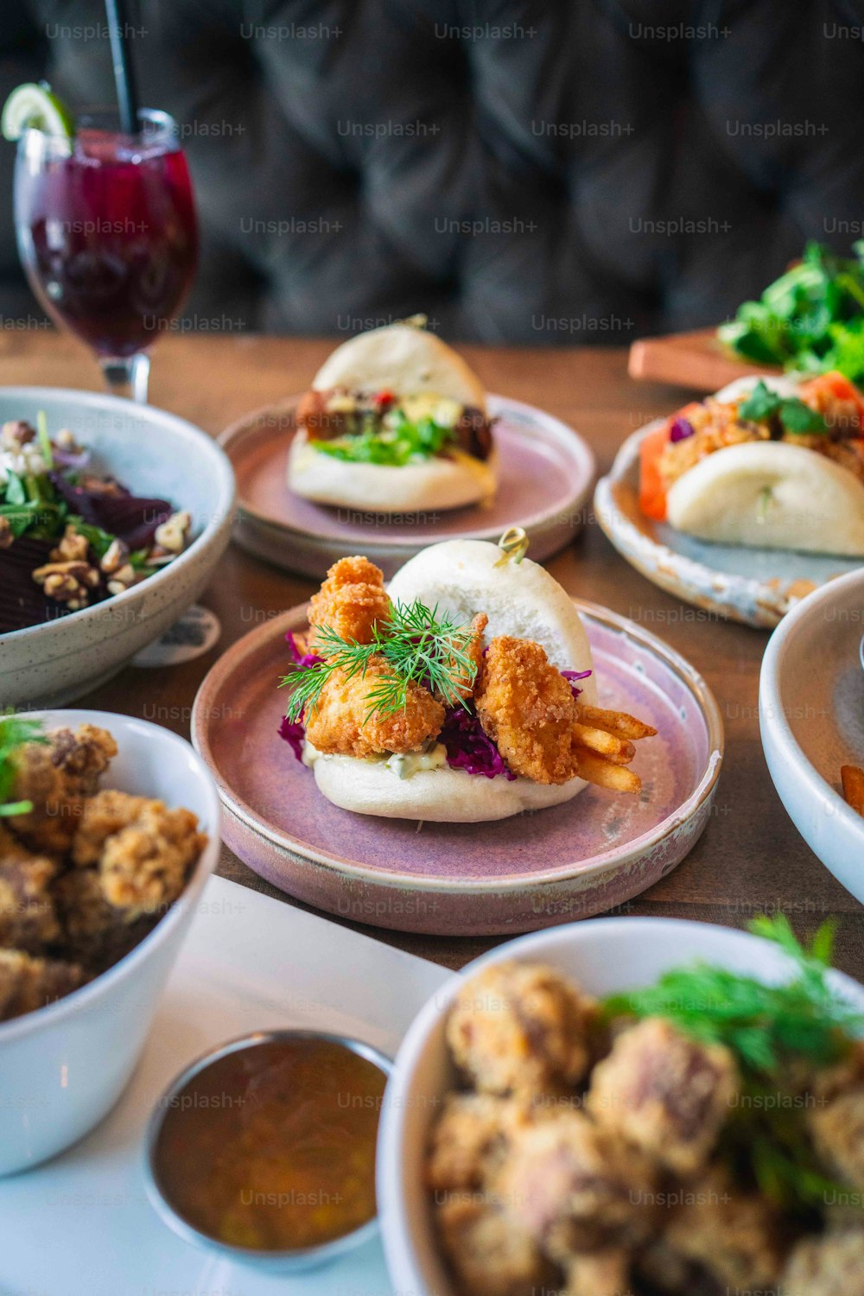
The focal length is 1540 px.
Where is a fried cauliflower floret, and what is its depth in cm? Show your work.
Location: (664, 1094)
Edges: (613, 1046), (715, 1140)
Span in the image = √((715 - 613)² + (1140 - 1046)²) = 139 px
Real span ≈ 3.3 cm
Distance from the camera = focal length · real span / span in the image = 1540 · 3.3 / 139 = 36.6 cm
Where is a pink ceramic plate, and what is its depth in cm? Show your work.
Location: (464, 857)
Edges: (223, 806), (708, 803)
Span in the image = √((708 - 223)² + (806 - 803)²) = 485 px
Real span ≈ 17.9 cm
Distance from the camera = focal length · real span / span in the image = 1540 · 17.9 / 485 = 56.8 cm
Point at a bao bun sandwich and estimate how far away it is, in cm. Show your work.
Location: (452, 691)
Edges: (297, 660), (654, 730)
Span in the image = √((654 - 297)² + (730 - 660)²) = 364 px
Real span ≈ 13.4 cm
Distance from the camera = focal length · real span / span in the image = 1540 · 13.4 / 364 = 56.7 cm
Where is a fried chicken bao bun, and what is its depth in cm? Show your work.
Location: (506, 616)
Edges: (416, 818), (524, 559)
Span in the image = √((524 - 416)² + (818 - 559)²) = 281 px
Real span ≈ 10.6 cm
Distance from the camera = focal length · real span / span in the image = 1540 · 10.6 / 281 = 58.1 cm
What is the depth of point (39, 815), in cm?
43.5
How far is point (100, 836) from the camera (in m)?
0.43
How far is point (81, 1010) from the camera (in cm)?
40.4
